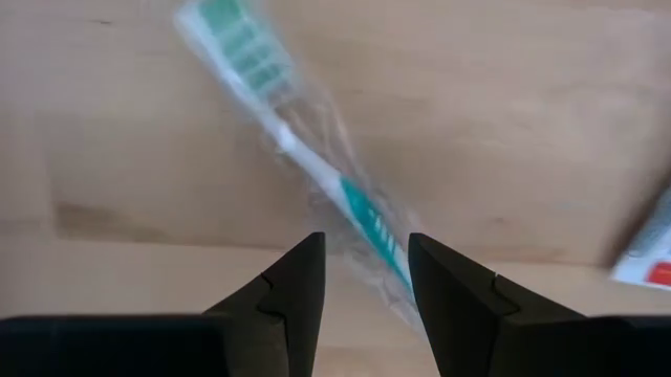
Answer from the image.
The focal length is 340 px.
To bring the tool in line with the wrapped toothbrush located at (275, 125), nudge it left.
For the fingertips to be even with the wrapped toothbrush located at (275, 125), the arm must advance 15 mm.
